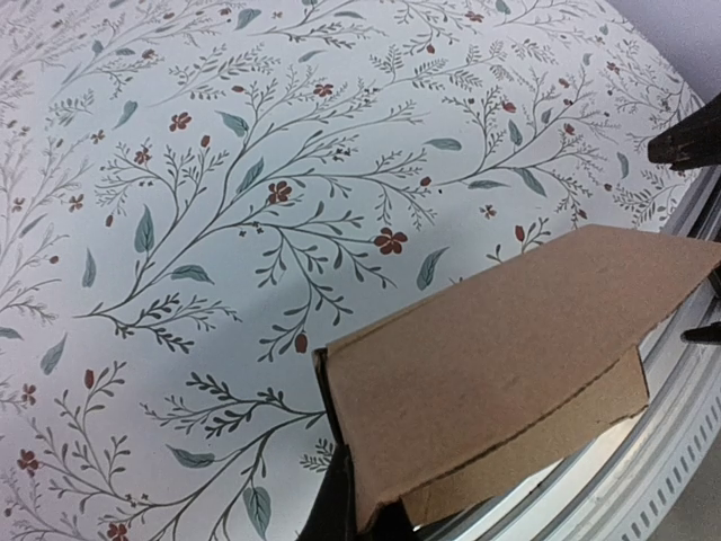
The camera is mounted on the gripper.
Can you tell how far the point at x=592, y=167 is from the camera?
10.2 inches.

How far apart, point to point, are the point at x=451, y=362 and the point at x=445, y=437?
0.9 inches.

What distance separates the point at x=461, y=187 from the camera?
9.5 inches.

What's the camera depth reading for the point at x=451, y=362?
3.2 inches.

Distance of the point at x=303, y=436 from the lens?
7.4 inches.

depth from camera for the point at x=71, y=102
9.4 inches.

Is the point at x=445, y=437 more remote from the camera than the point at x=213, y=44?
No.

